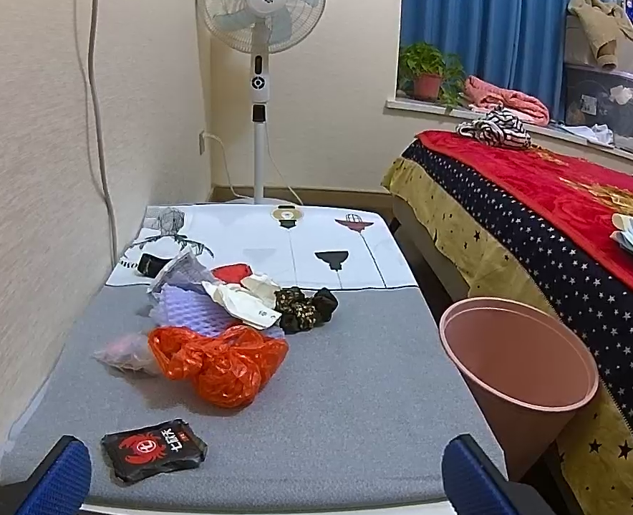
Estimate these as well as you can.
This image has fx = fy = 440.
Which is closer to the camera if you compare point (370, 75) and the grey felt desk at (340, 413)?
the grey felt desk at (340, 413)
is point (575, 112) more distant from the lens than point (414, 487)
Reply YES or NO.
YES
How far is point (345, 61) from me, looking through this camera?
about 1.724 m
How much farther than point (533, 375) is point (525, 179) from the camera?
about 0.244 m
